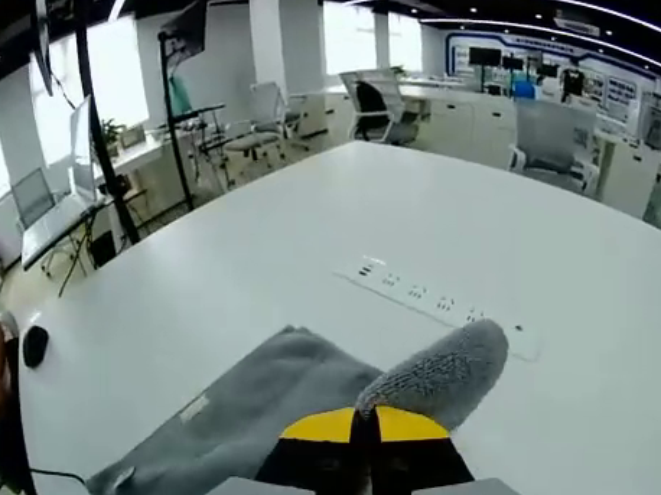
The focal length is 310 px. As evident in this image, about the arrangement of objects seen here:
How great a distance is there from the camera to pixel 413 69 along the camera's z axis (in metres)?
5.857

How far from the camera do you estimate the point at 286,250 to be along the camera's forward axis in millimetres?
513

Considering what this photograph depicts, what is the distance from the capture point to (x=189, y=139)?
201.6cm

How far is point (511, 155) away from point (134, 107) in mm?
4399

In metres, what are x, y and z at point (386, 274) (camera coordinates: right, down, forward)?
(0.079, 0.039, 0.430)

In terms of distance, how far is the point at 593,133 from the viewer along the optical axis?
59.73 inches

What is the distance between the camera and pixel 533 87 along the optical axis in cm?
234.9

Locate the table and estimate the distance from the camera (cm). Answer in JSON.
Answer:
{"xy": [313, 217], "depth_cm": 59.8}

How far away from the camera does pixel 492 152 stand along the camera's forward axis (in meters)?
2.196

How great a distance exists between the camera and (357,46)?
4799 millimetres

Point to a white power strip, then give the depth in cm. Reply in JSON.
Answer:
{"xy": [436, 303], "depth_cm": 37.2}

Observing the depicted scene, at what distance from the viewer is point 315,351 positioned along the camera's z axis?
32.2cm

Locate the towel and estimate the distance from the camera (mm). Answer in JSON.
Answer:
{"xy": [248, 412], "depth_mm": 270}

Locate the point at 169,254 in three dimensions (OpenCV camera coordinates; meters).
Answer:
(-0.320, 0.008, 0.550)

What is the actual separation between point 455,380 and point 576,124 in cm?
239.1

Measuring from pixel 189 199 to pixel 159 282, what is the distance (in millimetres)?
1688

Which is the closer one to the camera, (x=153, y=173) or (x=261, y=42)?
(x=153, y=173)

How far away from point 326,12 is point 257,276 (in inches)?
219.19

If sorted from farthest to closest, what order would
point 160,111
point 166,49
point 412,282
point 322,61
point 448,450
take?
point 322,61 > point 160,111 > point 166,49 > point 412,282 > point 448,450

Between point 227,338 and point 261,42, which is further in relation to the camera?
point 261,42
